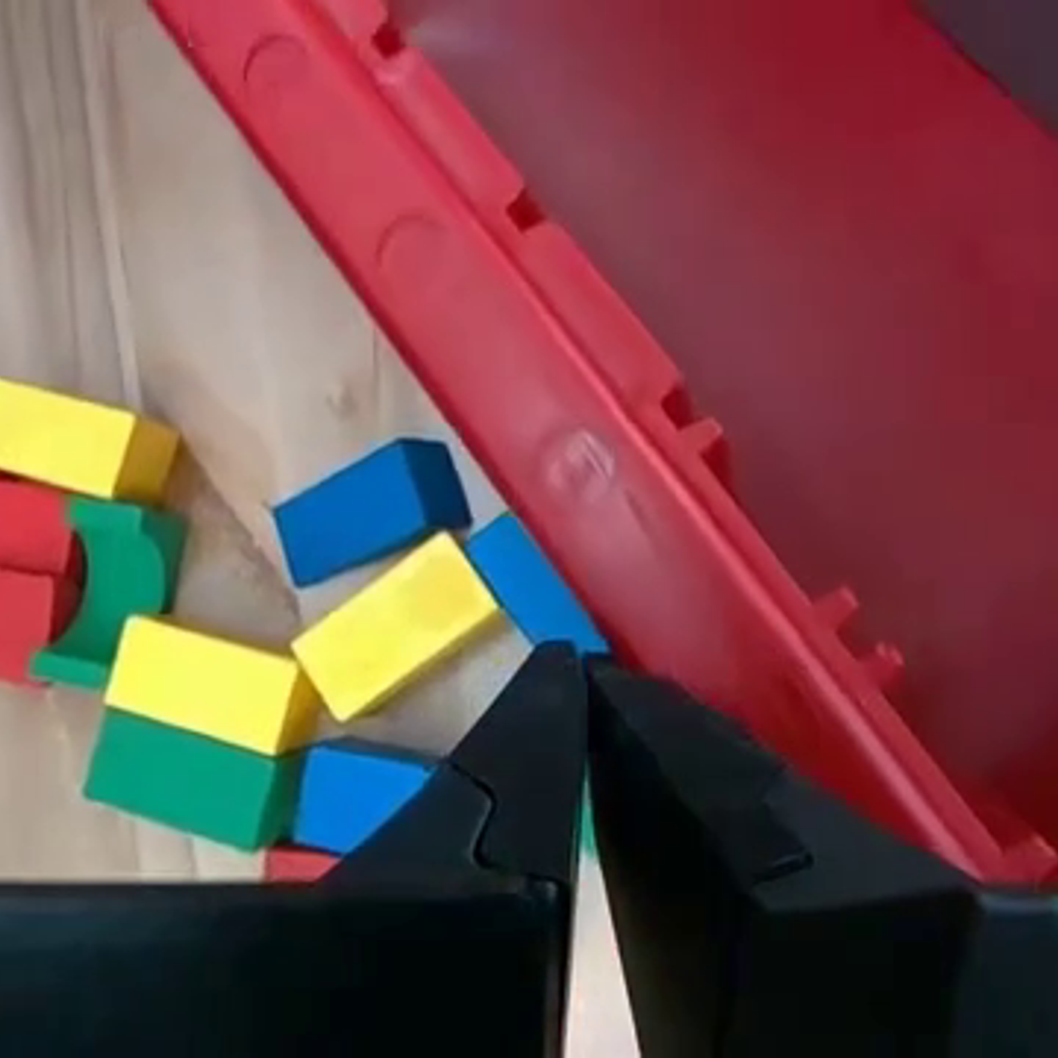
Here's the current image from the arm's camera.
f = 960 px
[request] Could a parallel gripper set to 20 millimetres close around the yellow block @ (421, 606)?
[reply] no
[request] How far is the yellow block @ (421, 606) from the green block @ (174, 777), in mm? Tell me briefly.
[reply] Best guess: 98 millimetres.
[request] How wide does the hand have to open to take the green block @ (174, 777), in mm? Tell me briefly.
[reply] 30 millimetres, roughly.
[request] Work out how far the green block @ (174, 777) is from the camera's viewpoint. I need it in mm. Answer in a sentence.
[reply] It's roughly 302 millimetres from the lens.
[request] Longest visible extent of the yellow block @ (421, 606), in mm? Tell me briefly.
[reply] around 60 millimetres
[request] What's the real length of the green block @ (174, 777), longest dimension, in mm? Tell me briefly.
[reply] 69 millimetres.
